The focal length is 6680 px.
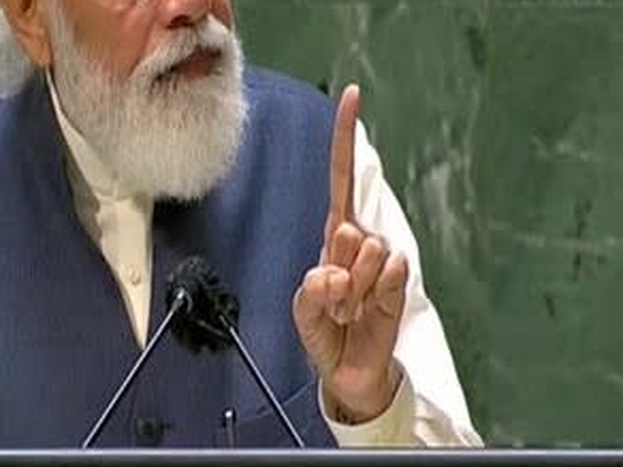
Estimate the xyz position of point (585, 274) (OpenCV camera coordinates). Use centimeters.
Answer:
(45, 7, 1086)

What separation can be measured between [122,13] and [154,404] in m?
0.50

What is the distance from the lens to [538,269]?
10.9 meters

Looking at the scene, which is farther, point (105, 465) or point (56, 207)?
point (56, 207)

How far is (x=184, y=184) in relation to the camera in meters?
8.18

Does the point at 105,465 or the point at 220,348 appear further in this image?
the point at 220,348

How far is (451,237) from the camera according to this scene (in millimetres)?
10819

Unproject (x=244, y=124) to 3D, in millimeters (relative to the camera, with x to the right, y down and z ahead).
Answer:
(-83, -135, 8296)

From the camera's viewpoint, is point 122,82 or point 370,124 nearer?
point 122,82

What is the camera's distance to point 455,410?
25.2 ft

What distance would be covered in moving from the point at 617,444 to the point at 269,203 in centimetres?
260

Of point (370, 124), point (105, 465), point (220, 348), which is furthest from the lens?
point (370, 124)

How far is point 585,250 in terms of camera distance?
1085cm

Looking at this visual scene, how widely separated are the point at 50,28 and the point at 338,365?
130 centimetres

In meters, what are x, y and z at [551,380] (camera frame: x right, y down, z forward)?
(0.39, 0.24, 10.85)

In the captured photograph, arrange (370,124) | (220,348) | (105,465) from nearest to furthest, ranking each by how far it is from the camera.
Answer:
(105,465) → (220,348) → (370,124)

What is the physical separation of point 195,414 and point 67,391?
0.17 m

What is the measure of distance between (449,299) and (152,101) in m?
2.81

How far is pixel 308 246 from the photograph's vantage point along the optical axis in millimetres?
8213

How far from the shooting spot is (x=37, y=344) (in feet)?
26.5

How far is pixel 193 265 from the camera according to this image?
7.25m

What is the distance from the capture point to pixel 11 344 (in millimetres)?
8091

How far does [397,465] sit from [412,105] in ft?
15.4
